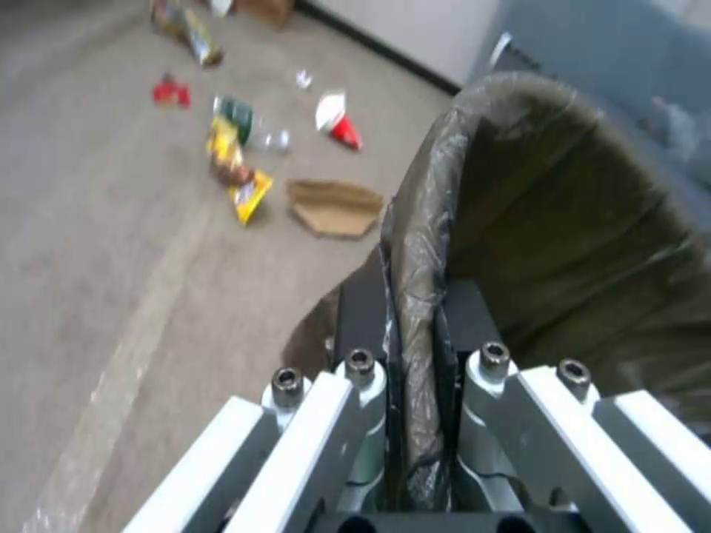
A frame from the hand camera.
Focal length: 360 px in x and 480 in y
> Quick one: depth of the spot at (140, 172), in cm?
Looks like 58.8 centimeters.
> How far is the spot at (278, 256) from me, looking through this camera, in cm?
About 60.3 centimeters.
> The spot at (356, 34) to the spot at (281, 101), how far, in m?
About 0.769 meters, straight-line.
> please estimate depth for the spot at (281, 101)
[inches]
37.1 inches, roughly.
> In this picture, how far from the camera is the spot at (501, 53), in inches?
48.3 inches, roughly.
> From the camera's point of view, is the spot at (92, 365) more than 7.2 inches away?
Yes
